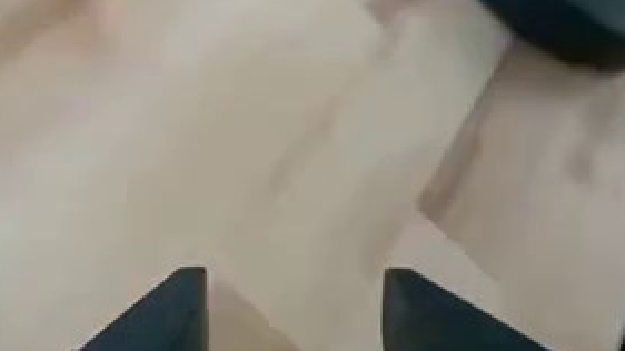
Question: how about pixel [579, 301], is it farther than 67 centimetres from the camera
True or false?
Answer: False.

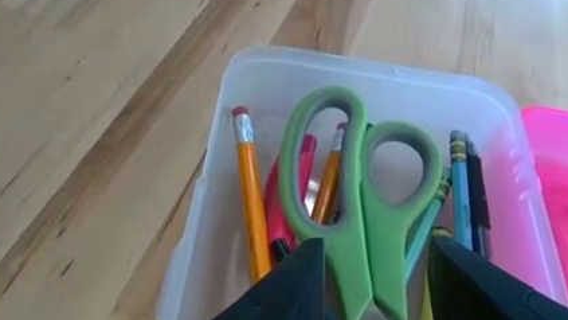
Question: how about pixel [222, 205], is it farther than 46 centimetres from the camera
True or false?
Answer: False.

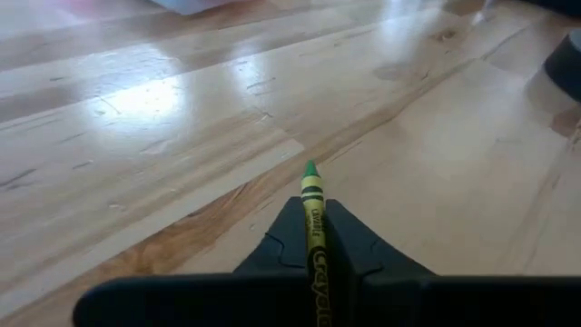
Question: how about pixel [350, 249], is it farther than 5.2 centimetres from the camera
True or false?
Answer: True.

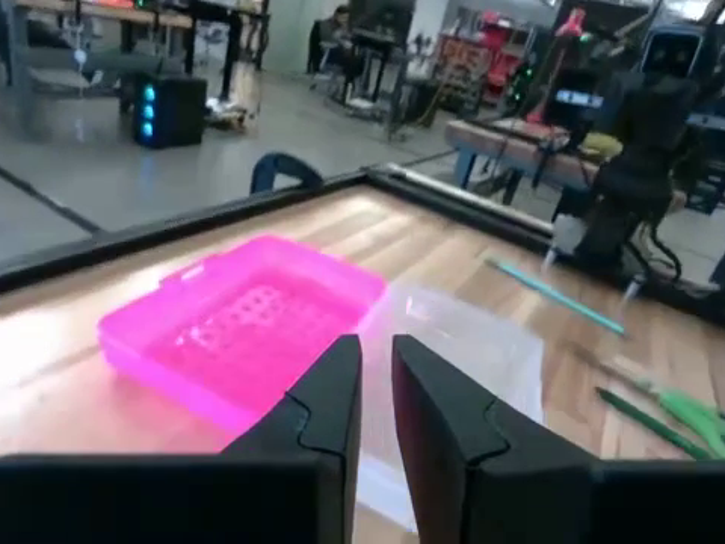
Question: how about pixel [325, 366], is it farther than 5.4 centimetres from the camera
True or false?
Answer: True.

